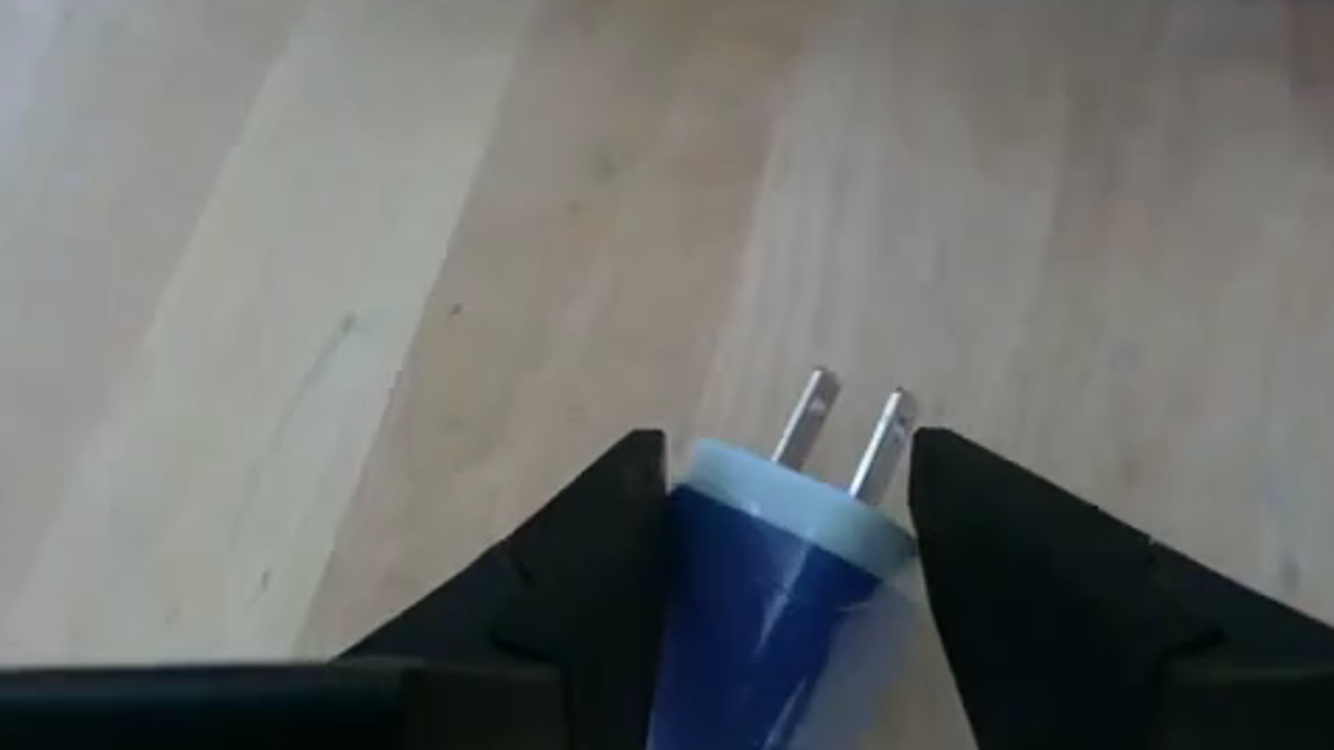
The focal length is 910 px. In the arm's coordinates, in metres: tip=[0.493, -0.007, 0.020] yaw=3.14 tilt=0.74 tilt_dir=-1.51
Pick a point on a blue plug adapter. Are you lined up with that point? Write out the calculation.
Blue plug adapter: pixel (762, 588)
Spot straight below the gripper: (785, 460)
Error right in the image ≈ -0.004 m
Error up in the image ≈ -0.015 m
Image right, in the arm's axes = (cos(yaw), sin(yaw)) = (cos(3.14), sin(3.14)) = (-1.000, 0.002)
Image up, in the arm's axes = (-sin(yaw), cos(yaw)) = (-0.002, -1.000)
Move = error right × image right + error up × image up = -0.004 × (-1.000, 0.002) + (-0.015) × (-0.002, -1.000) = (0.004, 0.015) m
Target = tip + move = (0.493, -0.007) + (0.004, 0.015) = (0.497, 0.008) m
Distance to move = √(0.004² + 0.015²) = 0.016 m
Lined up (within 0.02 m)? 0.016 < 0.02, so yes
